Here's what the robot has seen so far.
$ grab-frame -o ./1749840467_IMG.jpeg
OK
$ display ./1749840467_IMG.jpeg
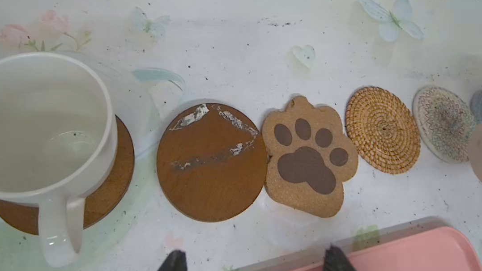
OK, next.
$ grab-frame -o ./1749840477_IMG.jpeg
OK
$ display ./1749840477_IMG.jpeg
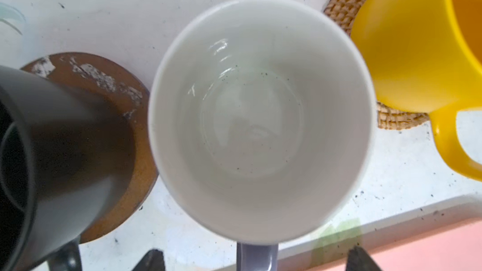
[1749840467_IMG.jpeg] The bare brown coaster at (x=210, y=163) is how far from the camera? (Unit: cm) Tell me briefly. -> The depth is 29.3 centimeters.
